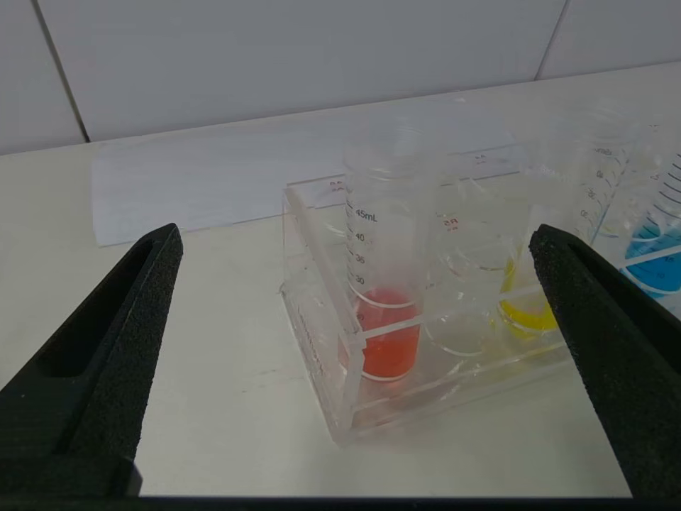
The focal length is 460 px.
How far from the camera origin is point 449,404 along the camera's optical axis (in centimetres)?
21.6

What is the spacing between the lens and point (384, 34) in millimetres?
356

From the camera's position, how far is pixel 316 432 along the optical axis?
7.97 inches

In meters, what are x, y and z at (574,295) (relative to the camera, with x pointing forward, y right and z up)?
(0.103, 0.051, -0.009)

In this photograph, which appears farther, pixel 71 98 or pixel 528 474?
pixel 71 98

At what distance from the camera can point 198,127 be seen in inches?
13.74

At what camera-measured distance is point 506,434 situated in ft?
0.687

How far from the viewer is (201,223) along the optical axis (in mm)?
280

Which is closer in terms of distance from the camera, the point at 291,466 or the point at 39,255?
the point at 291,466

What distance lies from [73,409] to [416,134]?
0.324 metres

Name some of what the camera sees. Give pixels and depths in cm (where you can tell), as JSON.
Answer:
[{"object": "clear rack", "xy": [324, 355]}, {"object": "red-pigment test tube", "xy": [386, 284]}, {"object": "yellow-pigment test tube", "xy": [529, 297], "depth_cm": 20.0}, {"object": "white paper sheet", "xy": [189, 184], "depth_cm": 30.1}]

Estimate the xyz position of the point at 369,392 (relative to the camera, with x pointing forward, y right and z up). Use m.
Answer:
(0.215, 0.013, -0.064)

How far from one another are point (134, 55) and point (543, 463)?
0.336 m

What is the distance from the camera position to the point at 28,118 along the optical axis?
0.305 m

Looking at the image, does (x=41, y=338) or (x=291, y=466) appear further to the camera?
(x=41, y=338)

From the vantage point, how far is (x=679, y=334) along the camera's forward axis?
8.4 centimetres

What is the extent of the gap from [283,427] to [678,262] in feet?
0.637

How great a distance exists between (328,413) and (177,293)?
105mm
